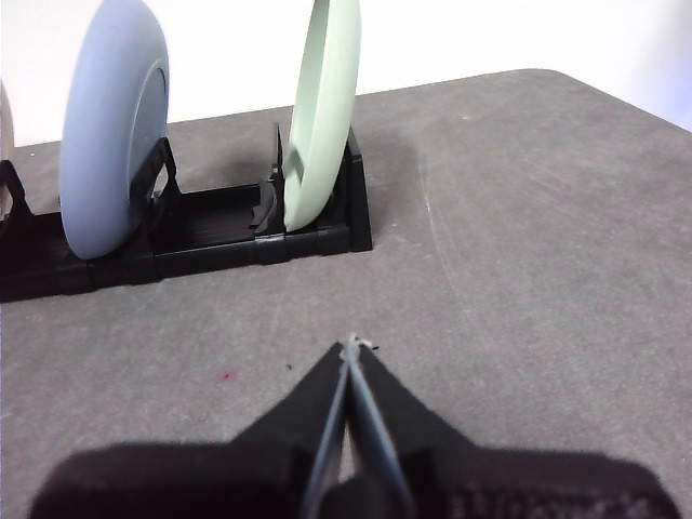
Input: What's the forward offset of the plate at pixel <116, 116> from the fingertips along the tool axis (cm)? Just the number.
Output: 19
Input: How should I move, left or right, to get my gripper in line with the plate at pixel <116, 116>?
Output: left
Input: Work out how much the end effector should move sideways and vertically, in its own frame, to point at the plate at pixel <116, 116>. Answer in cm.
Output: 14 left; 5 up
